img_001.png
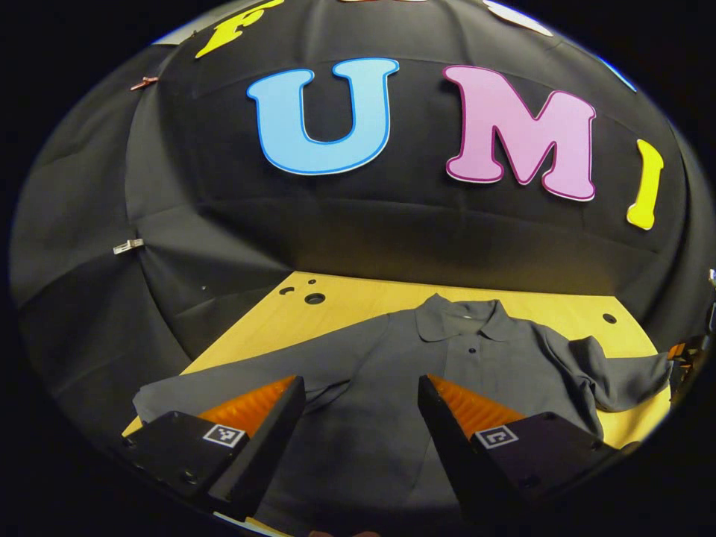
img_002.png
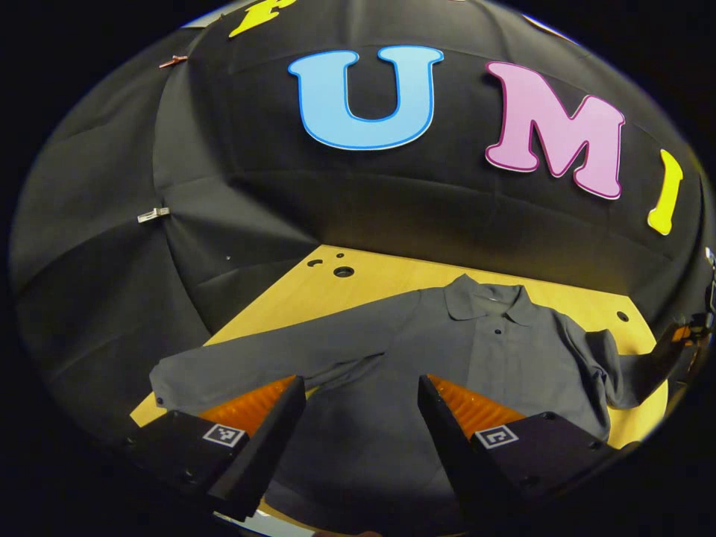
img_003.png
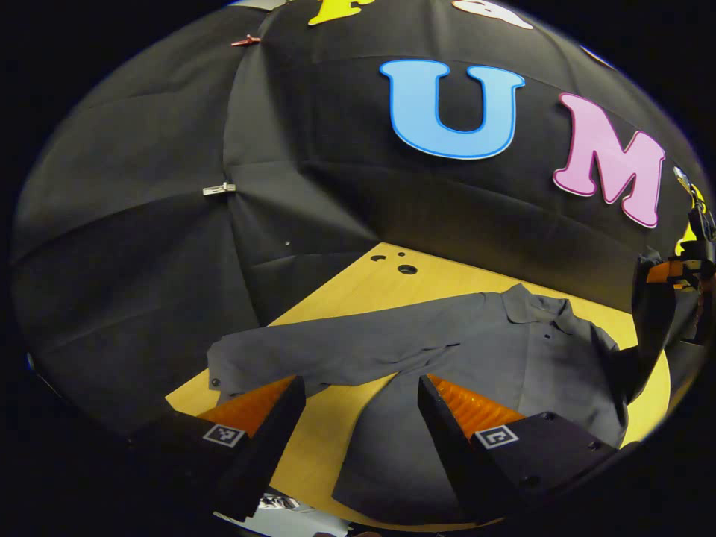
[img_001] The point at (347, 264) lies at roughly 64.7 centimetres from the camera.
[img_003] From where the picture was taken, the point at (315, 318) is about 44.4 centimetres away.
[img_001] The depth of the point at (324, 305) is 57.1 centimetres.
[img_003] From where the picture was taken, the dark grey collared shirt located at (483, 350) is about 35.1 centimetres away.
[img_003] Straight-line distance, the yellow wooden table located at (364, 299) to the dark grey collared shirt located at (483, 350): 27.1 centimetres.
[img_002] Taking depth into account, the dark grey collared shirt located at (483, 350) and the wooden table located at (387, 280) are 30.3 centimetres apart.
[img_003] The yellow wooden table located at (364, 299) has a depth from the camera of 50.7 centimetres.
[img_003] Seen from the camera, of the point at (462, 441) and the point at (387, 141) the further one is the point at (387, 141).
